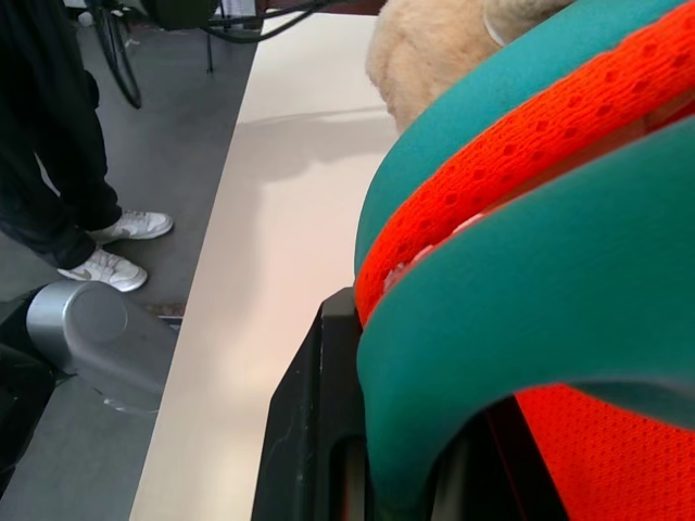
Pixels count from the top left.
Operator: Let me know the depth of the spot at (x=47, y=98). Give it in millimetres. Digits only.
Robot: 868
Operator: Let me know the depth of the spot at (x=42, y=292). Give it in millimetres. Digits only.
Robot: 323
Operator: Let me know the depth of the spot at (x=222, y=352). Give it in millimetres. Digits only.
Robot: 248
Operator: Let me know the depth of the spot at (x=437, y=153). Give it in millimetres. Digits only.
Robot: 61
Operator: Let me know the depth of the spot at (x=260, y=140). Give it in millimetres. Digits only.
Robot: 390
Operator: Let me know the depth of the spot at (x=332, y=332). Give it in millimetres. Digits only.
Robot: 70
